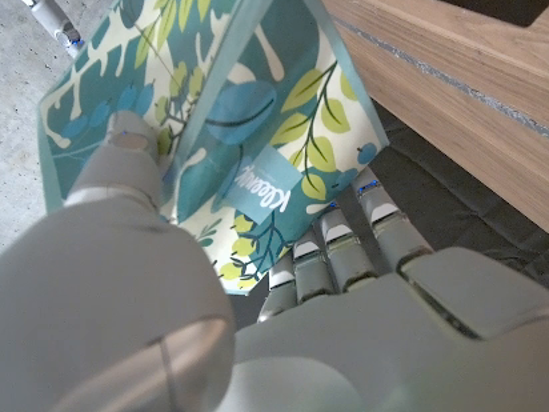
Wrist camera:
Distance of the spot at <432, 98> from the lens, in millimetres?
471 millimetres
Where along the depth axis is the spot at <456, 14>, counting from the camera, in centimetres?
28.8 centimetres
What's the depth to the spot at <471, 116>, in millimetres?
404 millimetres
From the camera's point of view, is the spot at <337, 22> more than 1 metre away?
no
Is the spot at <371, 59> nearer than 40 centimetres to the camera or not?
no
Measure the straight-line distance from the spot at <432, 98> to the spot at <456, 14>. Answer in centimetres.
20.0 centimetres
